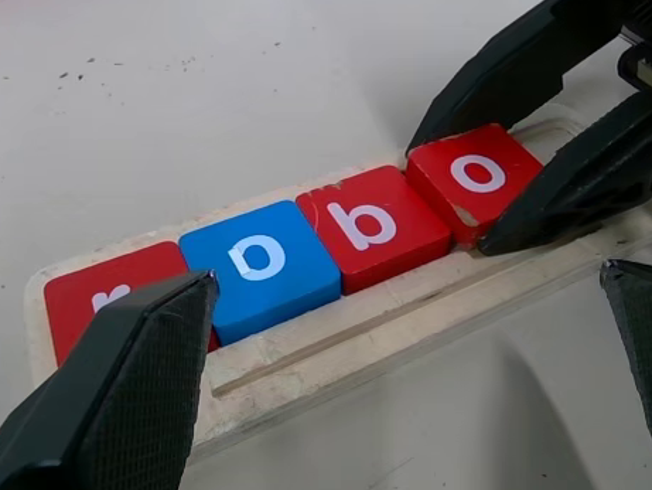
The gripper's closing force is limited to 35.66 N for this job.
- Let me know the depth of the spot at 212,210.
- Maybe 0.162 meters.
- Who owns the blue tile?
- Can't tell from the photo.
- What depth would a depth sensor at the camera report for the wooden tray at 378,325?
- 0.129 meters.
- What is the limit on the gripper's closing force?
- 35.66 N
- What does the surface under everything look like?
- It is a plain, pale grey-white surface with a few dark specks and marks.
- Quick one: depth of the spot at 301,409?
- Depth: 0.117 meters.
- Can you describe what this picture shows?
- Black gripper fingers reach around a wooden tray holding a row of red and blue tiles with white lowercase letters, and one of the red tiles sits tilted between two of the fingers.
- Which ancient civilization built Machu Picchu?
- The Inca
